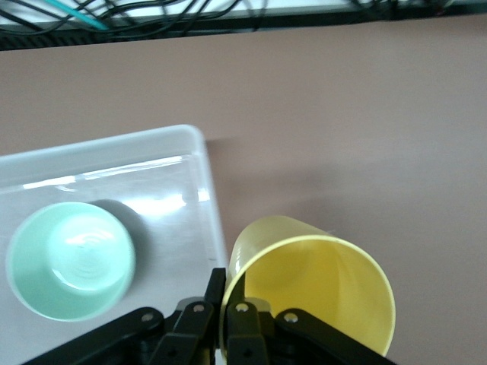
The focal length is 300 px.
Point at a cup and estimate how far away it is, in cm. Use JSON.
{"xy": [71, 254], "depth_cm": 34.1}
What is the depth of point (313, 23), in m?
0.390
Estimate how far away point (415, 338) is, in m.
0.379
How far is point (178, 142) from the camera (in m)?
0.299
